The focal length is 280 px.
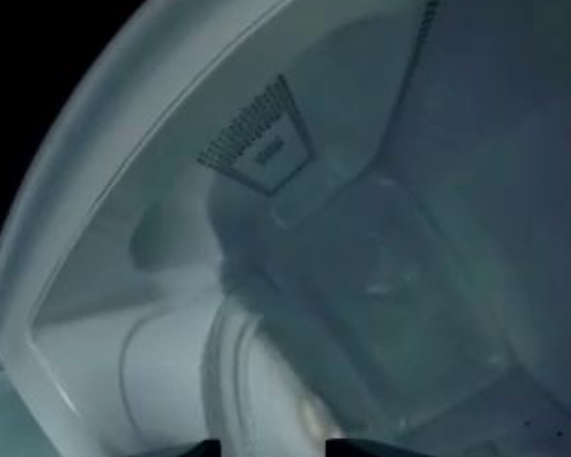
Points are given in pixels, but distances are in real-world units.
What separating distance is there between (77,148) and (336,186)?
250mm

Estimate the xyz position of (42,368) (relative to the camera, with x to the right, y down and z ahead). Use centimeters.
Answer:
(-8.1, 4.1, 6.7)

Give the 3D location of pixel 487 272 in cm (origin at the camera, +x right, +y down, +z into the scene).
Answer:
(20.3, 3.5, 25.0)

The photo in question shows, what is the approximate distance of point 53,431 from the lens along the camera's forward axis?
64mm

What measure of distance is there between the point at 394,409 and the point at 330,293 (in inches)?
6.51

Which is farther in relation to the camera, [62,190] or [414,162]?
[414,162]

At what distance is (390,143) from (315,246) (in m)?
0.128

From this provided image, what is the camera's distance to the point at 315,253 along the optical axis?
0.311m

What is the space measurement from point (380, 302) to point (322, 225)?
0.107 m

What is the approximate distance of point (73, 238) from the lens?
6.3 cm

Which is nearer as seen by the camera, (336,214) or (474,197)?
(474,197)

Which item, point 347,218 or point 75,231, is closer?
point 75,231

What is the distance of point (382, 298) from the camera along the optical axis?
29.8 cm

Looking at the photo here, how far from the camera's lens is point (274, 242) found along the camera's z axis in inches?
11.98

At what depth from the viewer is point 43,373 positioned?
0.067 m

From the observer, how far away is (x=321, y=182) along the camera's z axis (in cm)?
27.1

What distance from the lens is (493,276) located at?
247 mm
